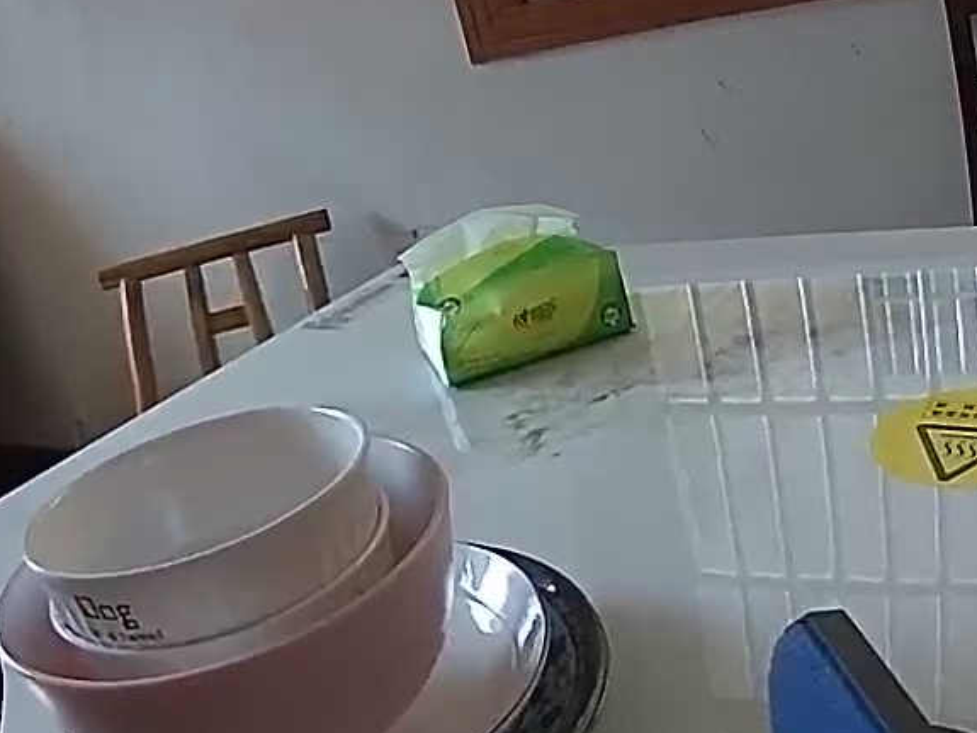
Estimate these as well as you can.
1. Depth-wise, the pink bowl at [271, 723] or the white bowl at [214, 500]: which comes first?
Looks like the pink bowl.
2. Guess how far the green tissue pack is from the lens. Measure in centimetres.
It's roughly 67.1 cm from the lens.
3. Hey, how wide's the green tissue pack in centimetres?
Something like 13.5 cm.
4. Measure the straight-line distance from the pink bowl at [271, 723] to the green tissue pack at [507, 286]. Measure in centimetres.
Roughly 44.6 cm in a straight line.
